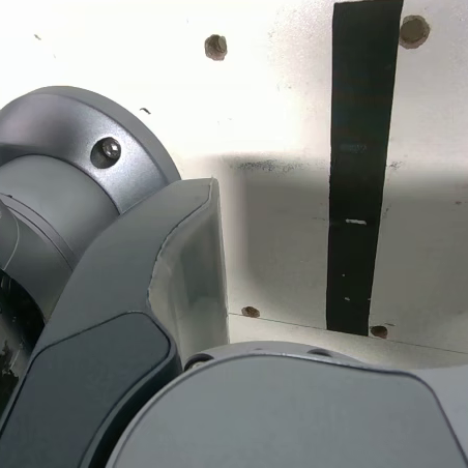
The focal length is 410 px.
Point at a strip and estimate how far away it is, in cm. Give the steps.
Pixel: (362, 169)
Endpoints: (330, 161), (385, 167)
Apparent span = √((385 − 330)² + (167 − 161)²) = 55 px
Actual span ≈ 2.0 cm
Distance = focal length × actual span / apparent span = 410 × 2.0 / 55 = 14.9 cm
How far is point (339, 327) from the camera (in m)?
0.204
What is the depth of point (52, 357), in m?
0.070
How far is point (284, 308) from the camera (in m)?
0.208
